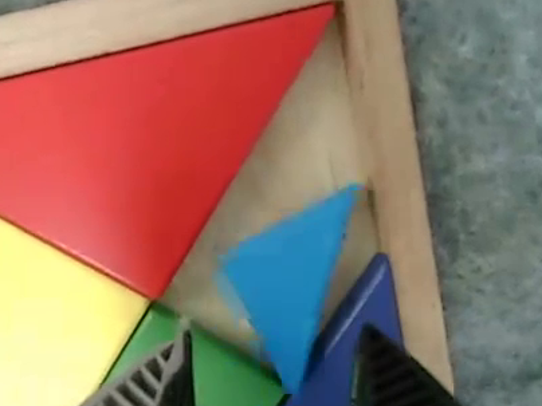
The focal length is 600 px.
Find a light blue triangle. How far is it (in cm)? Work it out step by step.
Pixel: (287, 276)
Opposite edges: (222, 257), (329, 290)
Apparent size = sqrt((329 - 222)^2 + (290 - 257)^2) = 112 px
Real size ≈ 2.4 cm
Depth = focal length * real size / apparent size = 600 * 2.4 / 112 = 12.9 cm
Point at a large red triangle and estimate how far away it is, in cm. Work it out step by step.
Pixel: (113, 141)
Opposite edges: (86, 61), (140, 292)
Apparent size = sqrt((140 - 86)^2 + (292 - 61)^2) = 237 px
Real size ≈ 4.6 cm
Depth = focal length * real size / apparent size = 600 * 4.6 / 237 = 11.6 cm
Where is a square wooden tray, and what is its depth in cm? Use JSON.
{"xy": [404, 194], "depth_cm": 12.8}
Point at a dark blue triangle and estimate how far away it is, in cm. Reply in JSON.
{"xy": [336, 405], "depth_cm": 13.8}
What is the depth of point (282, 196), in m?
0.131
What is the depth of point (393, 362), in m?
0.111
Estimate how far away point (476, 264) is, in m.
0.141
